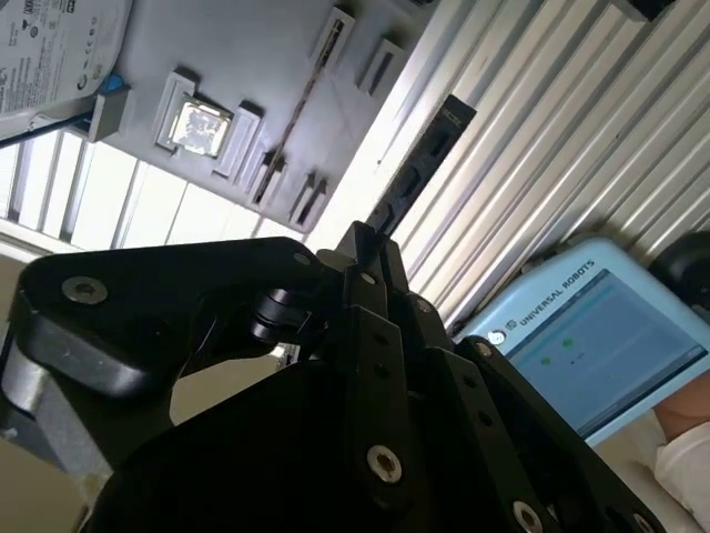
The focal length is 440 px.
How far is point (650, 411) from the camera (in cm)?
74.5
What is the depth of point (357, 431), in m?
0.065
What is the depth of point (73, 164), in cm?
33.7
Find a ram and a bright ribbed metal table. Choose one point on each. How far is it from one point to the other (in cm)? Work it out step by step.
Ram: pixel (416, 166), depth: about 13.9 cm
Bright ribbed metal table: pixel (533, 143), depth: about 34.1 cm
Offset in the image plane: about 13.6 cm
Depth offset = 34.1 - 13.9 = 20.2 cm
Total distance = sqrt(offset in the image plane^2 + depth offset^2) = sqrt(13.6^2 + 20.2^2) = 24.4 cm
